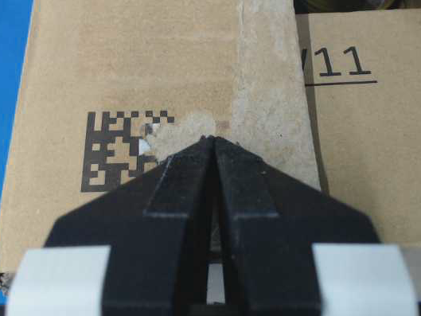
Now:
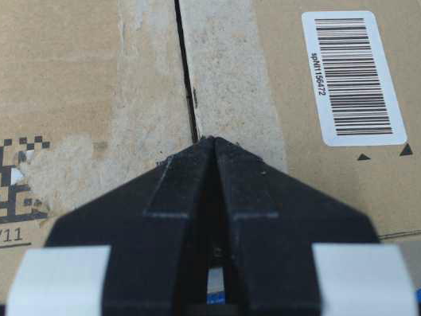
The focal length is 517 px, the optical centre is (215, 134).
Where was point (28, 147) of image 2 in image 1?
[154, 120]
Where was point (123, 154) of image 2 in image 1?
[244, 134]
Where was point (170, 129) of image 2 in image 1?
[289, 113]
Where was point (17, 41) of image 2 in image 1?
[140, 17]
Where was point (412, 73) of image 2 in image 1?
out of view
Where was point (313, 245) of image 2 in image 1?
on the gripper
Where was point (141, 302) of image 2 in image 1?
on the gripper
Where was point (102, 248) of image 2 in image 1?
on the gripper
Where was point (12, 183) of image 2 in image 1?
[140, 153]
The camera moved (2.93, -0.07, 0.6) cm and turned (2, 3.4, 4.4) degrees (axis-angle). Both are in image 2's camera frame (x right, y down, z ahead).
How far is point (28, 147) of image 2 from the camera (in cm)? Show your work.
Same point in image 1: (154, 120)
Lens distortion: small
Without the rotation = (154, 120) rotated by (-2, -3.4, -4.4) degrees = (122, 144)
Parallax in x = 122 - 28 = 94 px
Pixels from centre = 122 - 215 = -93 px
Depth = (focal length * move right - pixels from centre * move ahead) / parallax = (517 * 2.93 - (-93) * 0.6) / 94 = (1514.81 - (-55.8)) / 94 = 1570.61 / 94 = 16.7 cm
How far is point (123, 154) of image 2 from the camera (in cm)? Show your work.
Same point in image 1: (244, 134)
Lens distortion: small
Without the rotation = (244, 134) rotated by (-2, -3.4, -4.4) degrees = (214, 151)
Parallax in x = 214 - 123 = 91 px
Pixels from centre = 214 - 215 = -1 px
Depth = (focal length * move right - pixels from centre * move ahead) / parallax = (517 * 2.93 - (-1) * 0.6) / 91 = (1514.81 - (-0.6)) / 91 = 1515.41 / 91 = 16.7 cm
